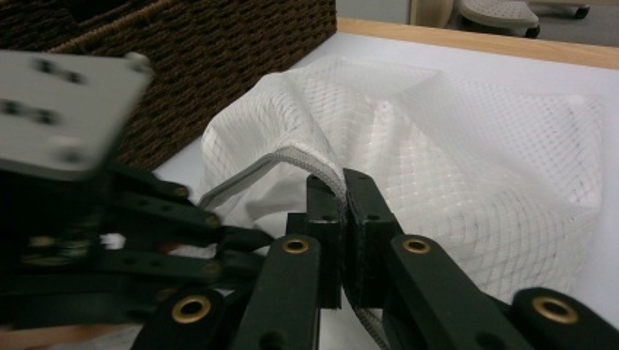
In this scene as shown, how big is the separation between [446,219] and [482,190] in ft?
0.14

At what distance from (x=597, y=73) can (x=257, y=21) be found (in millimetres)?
338

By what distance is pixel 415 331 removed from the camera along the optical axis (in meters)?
0.06

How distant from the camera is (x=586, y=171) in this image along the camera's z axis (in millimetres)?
226

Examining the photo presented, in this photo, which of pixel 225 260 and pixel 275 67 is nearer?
pixel 225 260

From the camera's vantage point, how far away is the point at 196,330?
0.171ft

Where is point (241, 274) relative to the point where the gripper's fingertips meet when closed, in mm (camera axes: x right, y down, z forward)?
(-35, 30, 10)

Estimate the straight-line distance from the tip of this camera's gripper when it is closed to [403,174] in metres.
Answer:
0.13

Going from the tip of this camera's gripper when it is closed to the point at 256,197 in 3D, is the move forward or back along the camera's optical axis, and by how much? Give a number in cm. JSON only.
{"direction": "forward", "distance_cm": 6.1}

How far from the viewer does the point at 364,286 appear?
80 mm

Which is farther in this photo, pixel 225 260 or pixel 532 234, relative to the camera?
pixel 532 234

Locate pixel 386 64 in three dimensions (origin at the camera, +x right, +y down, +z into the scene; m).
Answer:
(0.091, -0.130, 0.369)

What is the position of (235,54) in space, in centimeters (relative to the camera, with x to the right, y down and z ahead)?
(-7.3, -12.2, 31.9)

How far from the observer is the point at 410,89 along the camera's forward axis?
0.33m

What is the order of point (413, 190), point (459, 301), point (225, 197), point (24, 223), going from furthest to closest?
point (413, 190)
point (225, 197)
point (24, 223)
point (459, 301)

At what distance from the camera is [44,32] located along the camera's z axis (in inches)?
15.89

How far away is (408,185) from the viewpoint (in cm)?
21.9

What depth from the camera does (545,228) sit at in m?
0.18

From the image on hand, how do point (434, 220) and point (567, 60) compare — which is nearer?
point (434, 220)

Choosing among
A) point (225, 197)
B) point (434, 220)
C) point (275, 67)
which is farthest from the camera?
point (275, 67)

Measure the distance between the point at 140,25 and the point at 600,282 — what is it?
1.134 feet

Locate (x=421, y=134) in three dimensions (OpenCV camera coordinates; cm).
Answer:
(9.1, -3.3, 25.5)

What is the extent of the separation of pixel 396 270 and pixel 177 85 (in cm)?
27.3

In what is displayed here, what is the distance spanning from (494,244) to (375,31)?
36.1cm

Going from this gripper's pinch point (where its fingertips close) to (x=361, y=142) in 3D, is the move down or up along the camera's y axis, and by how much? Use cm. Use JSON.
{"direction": "up", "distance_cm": 3.3}

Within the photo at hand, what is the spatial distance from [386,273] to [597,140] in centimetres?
26.8

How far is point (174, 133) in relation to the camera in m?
0.29
